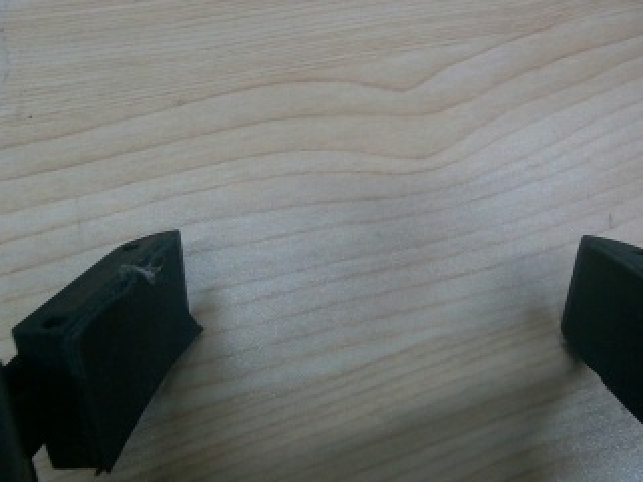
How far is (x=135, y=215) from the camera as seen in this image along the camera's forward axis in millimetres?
113

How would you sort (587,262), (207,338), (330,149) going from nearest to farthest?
1. (587,262)
2. (207,338)
3. (330,149)

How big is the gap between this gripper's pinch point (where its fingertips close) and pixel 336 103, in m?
0.051

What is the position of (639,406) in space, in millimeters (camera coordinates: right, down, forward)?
(50, 26, 66)

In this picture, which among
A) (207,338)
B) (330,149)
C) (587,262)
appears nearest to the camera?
(587,262)

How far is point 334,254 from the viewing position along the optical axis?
0.351ft

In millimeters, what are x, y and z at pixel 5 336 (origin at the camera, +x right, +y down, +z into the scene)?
(-71, 22, 100)

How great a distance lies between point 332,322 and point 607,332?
5.4cm

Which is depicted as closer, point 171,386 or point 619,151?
point 171,386

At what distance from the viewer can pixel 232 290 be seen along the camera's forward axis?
104 mm

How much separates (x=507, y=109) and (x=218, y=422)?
0.373 ft

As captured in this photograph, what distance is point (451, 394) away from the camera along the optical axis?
0.302 ft

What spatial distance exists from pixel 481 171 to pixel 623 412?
65mm

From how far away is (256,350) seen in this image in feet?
0.320

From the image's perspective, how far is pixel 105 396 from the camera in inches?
2.57

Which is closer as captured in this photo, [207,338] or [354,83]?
[207,338]

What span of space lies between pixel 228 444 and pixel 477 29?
142 millimetres

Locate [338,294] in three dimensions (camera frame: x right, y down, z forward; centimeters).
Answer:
(0.4, 1.3, 10.3)

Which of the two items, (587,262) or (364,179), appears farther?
(364,179)

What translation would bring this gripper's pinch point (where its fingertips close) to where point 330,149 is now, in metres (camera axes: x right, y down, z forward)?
(-0.011, -0.033, 0.008)

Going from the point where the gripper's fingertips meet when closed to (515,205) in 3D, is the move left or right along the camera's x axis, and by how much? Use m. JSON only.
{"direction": "right", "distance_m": 0.037}

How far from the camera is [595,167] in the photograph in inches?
4.59

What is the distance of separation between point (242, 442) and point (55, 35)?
140 mm

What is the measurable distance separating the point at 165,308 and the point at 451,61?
0.112 meters

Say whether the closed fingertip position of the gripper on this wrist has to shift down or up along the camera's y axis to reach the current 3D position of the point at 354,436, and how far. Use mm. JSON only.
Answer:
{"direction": "down", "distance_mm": 33}

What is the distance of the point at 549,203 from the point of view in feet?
0.367

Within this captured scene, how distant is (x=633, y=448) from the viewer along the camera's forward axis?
3.39 inches
